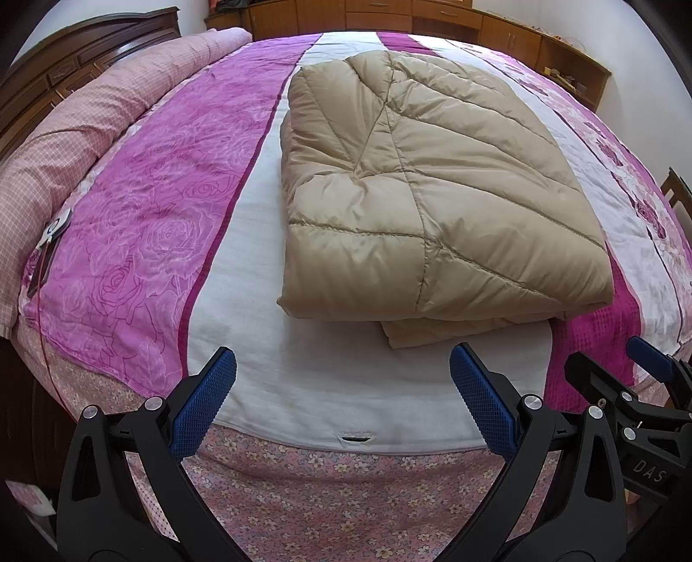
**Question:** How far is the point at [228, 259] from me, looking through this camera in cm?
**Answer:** approx. 21.2 centimeters

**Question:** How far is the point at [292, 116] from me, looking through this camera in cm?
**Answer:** approx. 17.1 centimeters

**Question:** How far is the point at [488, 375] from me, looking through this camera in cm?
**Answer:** approx. 7.8 centimeters

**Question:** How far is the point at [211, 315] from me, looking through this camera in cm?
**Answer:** approx. 18.4 centimeters

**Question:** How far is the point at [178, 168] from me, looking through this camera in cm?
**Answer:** approx. 31.4 centimeters

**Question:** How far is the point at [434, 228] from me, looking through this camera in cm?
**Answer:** approx. 11.3 centimeters

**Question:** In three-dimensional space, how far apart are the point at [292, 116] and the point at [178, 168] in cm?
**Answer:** approx. 25.4 centimeters

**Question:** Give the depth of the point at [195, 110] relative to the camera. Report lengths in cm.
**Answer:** approx. 43.4 centimeters

